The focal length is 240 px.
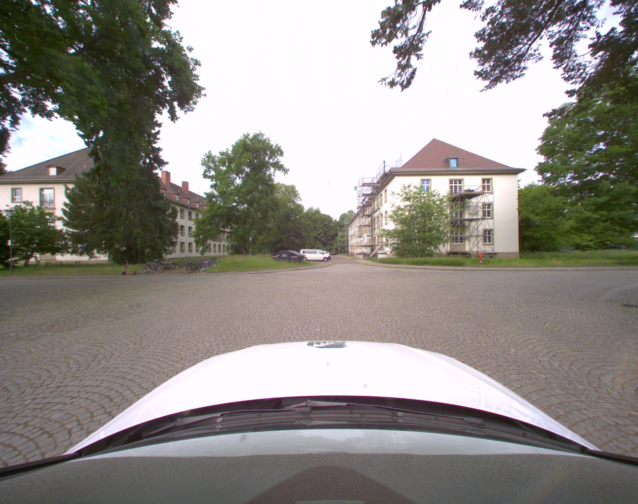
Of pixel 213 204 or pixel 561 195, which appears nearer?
pixel 561 195

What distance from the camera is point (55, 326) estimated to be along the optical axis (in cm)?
549

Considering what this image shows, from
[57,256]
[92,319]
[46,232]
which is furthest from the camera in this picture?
[57,256]

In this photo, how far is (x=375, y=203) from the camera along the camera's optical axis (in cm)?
4574

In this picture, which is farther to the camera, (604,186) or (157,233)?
(157,233)

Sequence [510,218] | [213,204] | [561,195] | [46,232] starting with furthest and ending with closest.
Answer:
[213,204], [510,218], [46,232], [561,195]

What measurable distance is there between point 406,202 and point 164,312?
31.6m

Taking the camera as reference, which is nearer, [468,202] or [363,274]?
[363,274]

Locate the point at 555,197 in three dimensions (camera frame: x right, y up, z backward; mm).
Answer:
(21791, 4922, -22407)

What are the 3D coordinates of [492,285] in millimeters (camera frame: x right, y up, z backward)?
(7084, -1435, -10012)

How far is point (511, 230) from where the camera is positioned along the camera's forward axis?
1278 inches

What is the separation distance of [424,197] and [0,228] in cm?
4112

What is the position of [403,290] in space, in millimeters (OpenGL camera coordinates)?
(2983, -1476, -8875)

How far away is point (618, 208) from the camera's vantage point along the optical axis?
20168mm

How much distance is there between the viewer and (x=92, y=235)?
2337cm

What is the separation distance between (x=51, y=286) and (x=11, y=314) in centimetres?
835

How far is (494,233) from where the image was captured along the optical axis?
32.4 metres

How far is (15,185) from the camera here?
33.2m

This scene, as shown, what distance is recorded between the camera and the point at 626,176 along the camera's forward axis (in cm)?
2237

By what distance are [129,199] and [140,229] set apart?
14.9 feet

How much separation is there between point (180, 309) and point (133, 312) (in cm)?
122

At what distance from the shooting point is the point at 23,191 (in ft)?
109

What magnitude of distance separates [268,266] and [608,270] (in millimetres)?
24530
